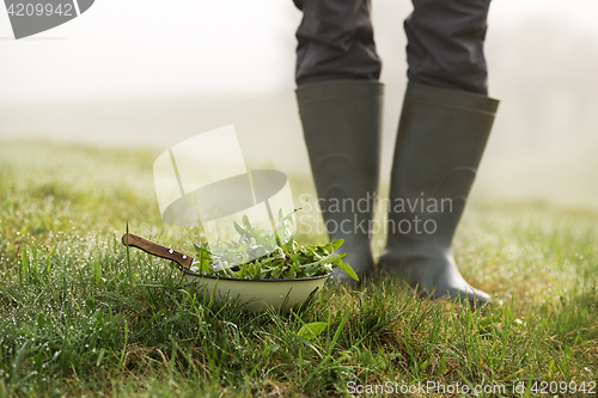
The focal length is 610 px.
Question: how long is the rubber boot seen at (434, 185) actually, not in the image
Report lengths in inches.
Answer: around 15.7 inches

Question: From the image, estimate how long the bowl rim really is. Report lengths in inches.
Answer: Roughly 8.2 inches.

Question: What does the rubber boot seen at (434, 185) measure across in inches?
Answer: The rubber boot seen at (434, 185): about 6.0 inches.

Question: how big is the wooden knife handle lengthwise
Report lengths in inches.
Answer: Looks like 4.1 inches.

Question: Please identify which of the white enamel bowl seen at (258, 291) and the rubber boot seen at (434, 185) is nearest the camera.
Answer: It's the white enamel bowl.

